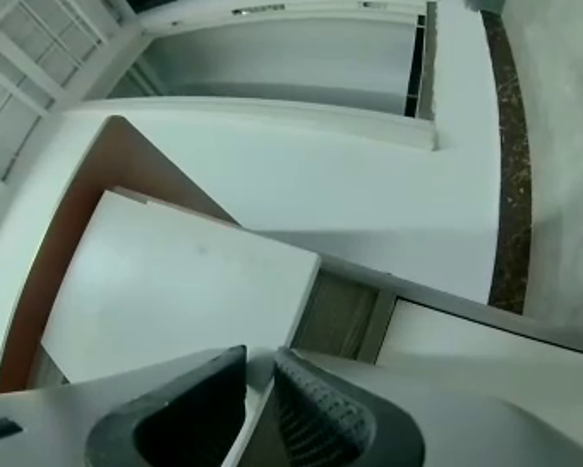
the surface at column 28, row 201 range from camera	102.4 cm
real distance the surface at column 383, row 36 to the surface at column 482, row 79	96.4 cm
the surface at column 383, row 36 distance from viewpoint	132.5 cm
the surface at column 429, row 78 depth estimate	72.3 cm
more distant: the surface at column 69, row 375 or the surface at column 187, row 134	the surface at column 187, row 134
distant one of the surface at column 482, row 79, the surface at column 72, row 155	the surface at column 72, row 155
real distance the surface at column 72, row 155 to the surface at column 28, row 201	41.5 cm
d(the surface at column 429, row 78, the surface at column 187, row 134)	85.2 cm
